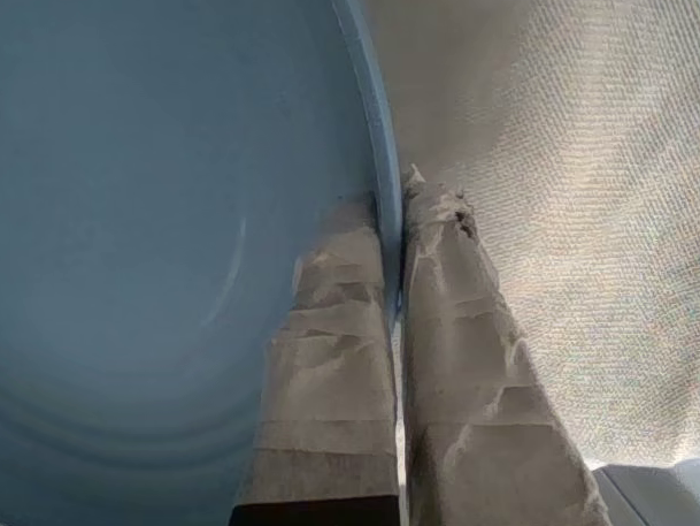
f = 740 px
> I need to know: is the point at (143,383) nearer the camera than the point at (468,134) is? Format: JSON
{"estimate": false}
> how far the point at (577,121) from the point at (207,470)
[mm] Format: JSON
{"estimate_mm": 129}
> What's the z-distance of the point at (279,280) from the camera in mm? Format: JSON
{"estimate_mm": 169}
